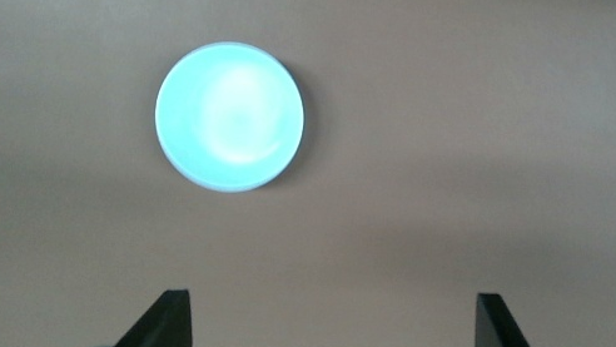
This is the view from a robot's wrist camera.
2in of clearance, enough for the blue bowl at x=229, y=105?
No.
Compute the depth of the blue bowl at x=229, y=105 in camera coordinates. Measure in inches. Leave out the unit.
16.8
